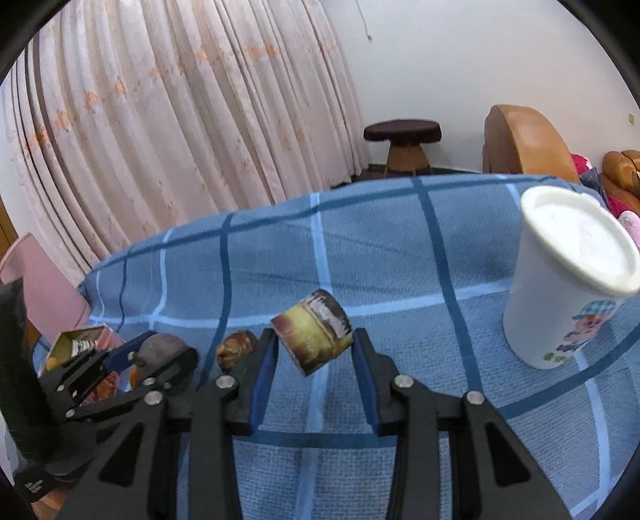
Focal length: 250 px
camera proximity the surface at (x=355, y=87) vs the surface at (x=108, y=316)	The surface at (x=108, y=316)
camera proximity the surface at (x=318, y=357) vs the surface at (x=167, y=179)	The surface at (x=318, y=357)
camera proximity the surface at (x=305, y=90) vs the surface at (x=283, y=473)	The surface at (x=283, y=473)
